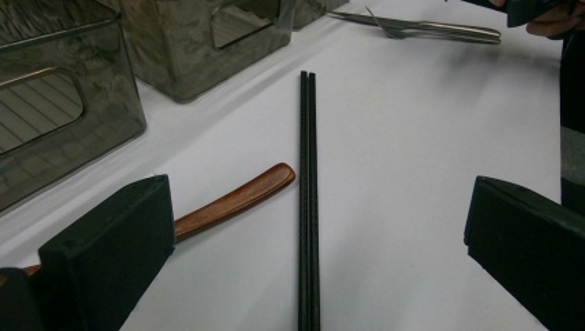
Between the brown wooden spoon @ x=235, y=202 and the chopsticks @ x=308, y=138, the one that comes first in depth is the brown wooden spoon.
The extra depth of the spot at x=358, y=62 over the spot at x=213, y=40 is 0.09 metres.
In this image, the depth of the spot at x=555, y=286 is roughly 0.06 metres.
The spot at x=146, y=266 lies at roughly 0.07 metres from the camera.
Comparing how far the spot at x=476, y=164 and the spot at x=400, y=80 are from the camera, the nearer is the spot at x=476, y=164.
